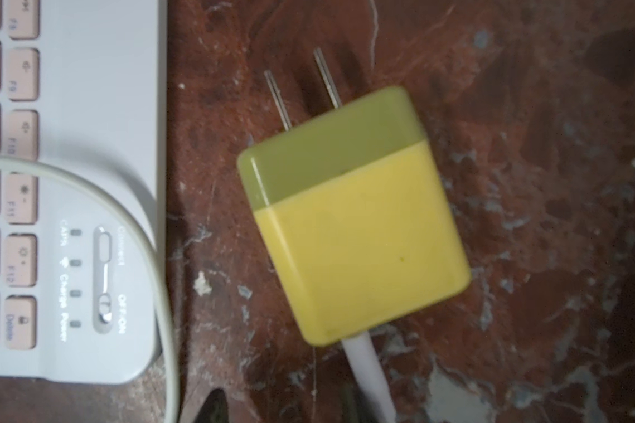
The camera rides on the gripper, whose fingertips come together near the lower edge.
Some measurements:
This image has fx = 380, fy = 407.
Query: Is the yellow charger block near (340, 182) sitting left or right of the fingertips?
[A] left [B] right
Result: [B]
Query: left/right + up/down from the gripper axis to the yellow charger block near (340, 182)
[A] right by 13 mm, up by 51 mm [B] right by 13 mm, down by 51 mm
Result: [A]
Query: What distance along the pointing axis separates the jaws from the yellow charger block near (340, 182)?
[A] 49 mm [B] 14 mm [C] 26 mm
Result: [B]
